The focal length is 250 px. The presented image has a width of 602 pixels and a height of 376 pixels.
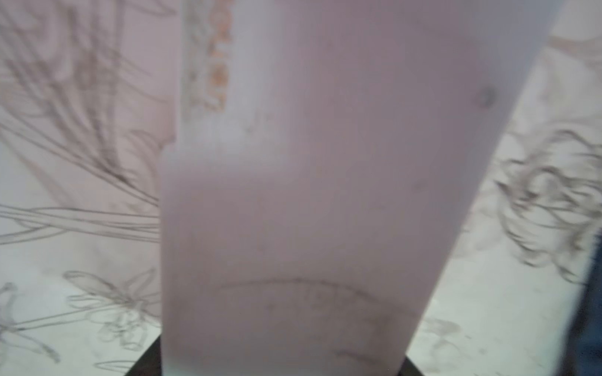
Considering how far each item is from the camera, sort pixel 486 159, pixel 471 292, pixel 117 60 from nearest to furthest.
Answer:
pixel 117 60, pixel 486 159, pixel 471 292

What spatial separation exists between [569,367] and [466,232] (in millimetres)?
112

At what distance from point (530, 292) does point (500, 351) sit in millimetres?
34

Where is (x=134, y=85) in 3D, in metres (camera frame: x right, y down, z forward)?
(-0.044, -0.025, 0.061)

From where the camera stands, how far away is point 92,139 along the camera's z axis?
6.3cm

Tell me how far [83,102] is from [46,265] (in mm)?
54

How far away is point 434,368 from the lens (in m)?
0.13

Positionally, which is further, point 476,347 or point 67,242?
point 476,347

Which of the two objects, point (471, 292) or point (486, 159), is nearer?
point (486, 159)

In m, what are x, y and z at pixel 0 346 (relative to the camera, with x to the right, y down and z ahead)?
(-0.113, 0.056, 0.080)

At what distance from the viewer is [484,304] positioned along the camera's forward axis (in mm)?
117

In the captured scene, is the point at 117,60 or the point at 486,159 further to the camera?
the point at 486,159

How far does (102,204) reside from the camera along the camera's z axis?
7.0 centimetres

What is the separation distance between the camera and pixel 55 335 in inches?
3.25

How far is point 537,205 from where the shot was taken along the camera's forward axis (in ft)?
0.33

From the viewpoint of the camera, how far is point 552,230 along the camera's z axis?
0.11m

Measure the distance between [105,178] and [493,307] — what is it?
0.518ft

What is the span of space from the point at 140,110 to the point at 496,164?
11.3cm

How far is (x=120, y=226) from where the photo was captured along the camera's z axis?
0.07 metres

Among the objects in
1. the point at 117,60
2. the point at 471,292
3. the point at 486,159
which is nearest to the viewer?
the point at 117,60

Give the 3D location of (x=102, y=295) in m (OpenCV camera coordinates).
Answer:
(-0.071, 0.036, 0.081)

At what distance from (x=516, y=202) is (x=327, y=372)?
3.47 inches

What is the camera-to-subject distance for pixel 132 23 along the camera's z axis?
2.24 inches
